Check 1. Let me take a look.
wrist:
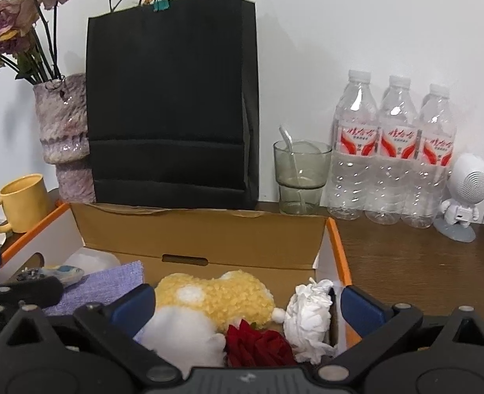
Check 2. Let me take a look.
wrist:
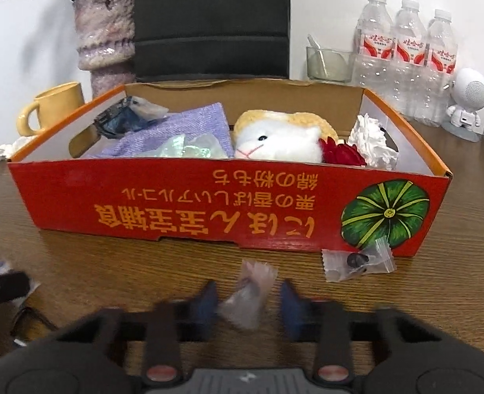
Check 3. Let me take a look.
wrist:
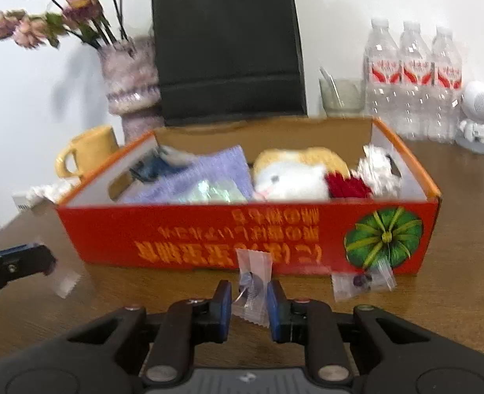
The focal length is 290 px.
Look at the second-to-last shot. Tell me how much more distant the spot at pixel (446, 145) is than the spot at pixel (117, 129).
5.5 in.
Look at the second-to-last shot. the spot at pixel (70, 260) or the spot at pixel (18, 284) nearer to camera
The spot at pixel (18, 284).
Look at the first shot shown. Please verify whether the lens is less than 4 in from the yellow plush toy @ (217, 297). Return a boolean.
False
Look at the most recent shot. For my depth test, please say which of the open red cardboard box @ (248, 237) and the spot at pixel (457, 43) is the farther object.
The spot at pixel (457, 43).
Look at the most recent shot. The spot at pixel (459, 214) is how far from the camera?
10.2 in.
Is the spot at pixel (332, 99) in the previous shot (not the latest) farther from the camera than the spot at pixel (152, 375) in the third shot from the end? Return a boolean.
True
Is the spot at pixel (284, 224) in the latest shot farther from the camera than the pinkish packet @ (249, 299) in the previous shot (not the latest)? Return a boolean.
True
